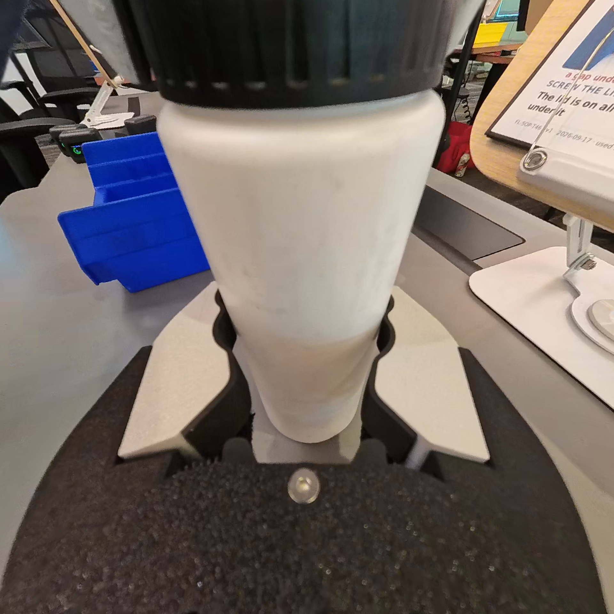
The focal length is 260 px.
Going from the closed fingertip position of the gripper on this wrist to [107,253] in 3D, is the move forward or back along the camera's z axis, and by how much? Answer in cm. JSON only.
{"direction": "forward", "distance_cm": 9.8}

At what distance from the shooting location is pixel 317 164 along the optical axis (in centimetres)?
4.8

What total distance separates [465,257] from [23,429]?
0.445 m

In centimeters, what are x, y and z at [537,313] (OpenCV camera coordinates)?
(21.8, 0.7, 24.4)

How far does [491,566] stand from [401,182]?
0.070 m

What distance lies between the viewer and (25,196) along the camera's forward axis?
0.478 meters

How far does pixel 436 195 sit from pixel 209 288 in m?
0.434

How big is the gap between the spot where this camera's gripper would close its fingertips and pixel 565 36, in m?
0.236

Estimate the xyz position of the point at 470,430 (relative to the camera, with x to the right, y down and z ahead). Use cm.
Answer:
(4.0, 3.0, 6.3)

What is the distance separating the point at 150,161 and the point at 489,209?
1.646ft

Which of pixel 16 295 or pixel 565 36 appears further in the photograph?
pixel 16 295

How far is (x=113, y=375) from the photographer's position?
220mm

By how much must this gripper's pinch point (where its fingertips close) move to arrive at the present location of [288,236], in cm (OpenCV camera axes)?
(-0.4, -0.6, -8.4)

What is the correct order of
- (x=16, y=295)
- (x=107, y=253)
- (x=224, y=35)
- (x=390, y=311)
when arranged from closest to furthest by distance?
(x=224, y=35) < (x=390, y=311) < (x=107, y=253) < (x=16, y=295)

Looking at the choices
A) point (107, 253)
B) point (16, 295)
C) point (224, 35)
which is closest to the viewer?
point (224, 35)

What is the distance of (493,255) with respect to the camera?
0.311 metres

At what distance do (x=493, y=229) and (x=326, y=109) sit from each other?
1.307ft

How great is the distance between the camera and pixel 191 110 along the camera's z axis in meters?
0.050

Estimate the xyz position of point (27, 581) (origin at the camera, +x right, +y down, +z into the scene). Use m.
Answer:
(-0.044, 0.044, 0.041)

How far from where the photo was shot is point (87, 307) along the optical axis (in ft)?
0.903

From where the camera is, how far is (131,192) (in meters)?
0.379

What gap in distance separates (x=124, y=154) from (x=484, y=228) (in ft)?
1.653

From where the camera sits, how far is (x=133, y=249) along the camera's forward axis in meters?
0.250

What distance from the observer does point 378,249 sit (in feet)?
0.220

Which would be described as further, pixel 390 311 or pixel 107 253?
pixel 107 253

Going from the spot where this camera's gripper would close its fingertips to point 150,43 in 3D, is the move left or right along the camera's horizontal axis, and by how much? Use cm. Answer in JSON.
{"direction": "left", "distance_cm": 2.8}

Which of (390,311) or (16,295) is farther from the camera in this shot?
(16,295)
